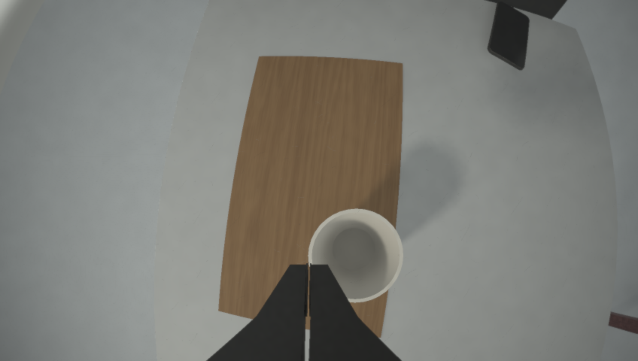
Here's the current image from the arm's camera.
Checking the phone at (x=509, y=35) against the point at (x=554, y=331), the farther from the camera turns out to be the phone at (x=509, y=35).
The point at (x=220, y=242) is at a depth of 13.6 inches.
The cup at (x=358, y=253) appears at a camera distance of 12.6 inches.
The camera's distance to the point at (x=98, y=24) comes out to 66.1 inches.
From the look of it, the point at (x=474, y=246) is 12.3 inches from the camera.
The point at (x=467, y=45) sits 14.2 inches from the camera.
